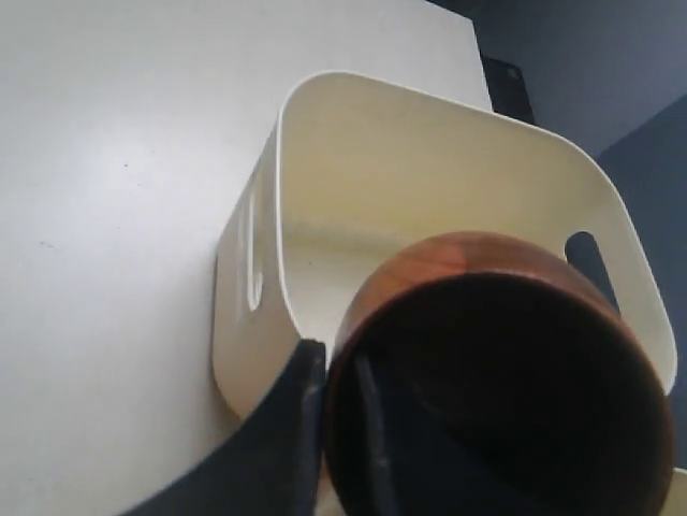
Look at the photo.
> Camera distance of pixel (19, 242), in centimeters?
31.0
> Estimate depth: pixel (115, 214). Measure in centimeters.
34.3
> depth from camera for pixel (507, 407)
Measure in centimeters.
13.9
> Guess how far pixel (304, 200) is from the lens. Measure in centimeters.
36.9
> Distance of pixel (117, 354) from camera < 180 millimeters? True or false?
False
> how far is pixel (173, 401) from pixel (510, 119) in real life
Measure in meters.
0.262
